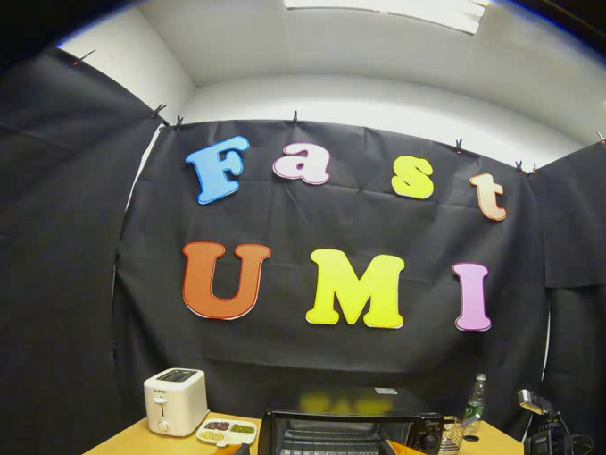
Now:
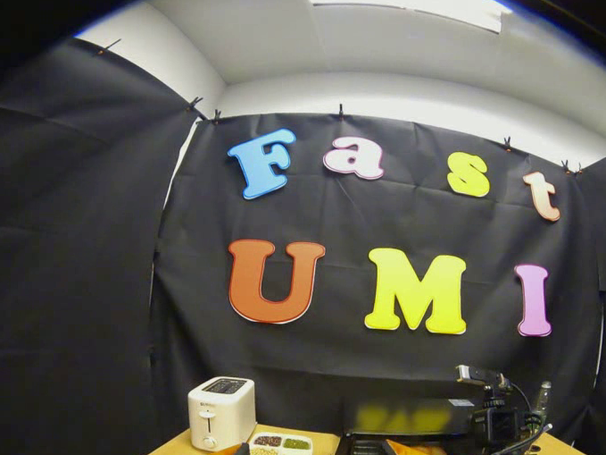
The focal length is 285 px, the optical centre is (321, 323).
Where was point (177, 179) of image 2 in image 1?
[138, 184]
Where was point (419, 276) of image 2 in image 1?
[358, 275]
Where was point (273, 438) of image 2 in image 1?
[222, 423]
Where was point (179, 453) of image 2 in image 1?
[140, 438]
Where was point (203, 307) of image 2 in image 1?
[160, 305]
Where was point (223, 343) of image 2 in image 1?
[178, 338]
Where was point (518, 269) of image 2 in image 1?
[456, 267]
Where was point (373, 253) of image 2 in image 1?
[315, 254]
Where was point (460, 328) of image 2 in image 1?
[398, 323]
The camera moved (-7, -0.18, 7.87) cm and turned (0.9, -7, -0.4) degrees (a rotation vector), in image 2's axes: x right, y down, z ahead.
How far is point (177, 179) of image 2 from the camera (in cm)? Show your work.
In image 1: (138, 184)
Lens distortion: too large to triangulate
Depth by eye ≈ 79.9 cm
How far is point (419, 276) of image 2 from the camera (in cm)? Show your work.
In image 1: (358, 275)
Lens distortion: too large to triangulate
Depth by eye ≈ 86.5 cm
